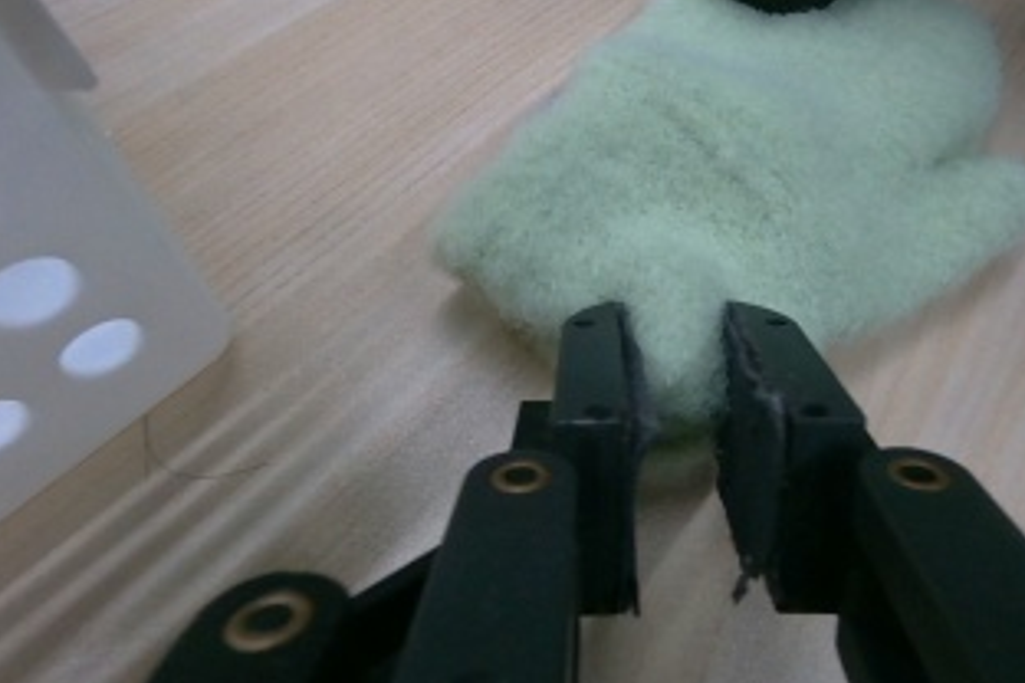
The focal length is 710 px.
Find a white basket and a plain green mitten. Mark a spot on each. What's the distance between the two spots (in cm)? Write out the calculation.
White basket: pixel (73, 320), depth ≈ 8.3 cm
Plain green mitten: pixel (747, 165), depth ≈ 10.2 cm
Difference across the image ≈ 8.6 cm
Depth difference = 10.2 - 8.3 = 1.9 cm
Distance = √(difference across the image² + depth difference²) = √(8.6² + 1.9²) = 8.8 cm
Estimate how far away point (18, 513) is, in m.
0.099
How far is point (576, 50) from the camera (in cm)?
15.2
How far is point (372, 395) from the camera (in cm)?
11.2
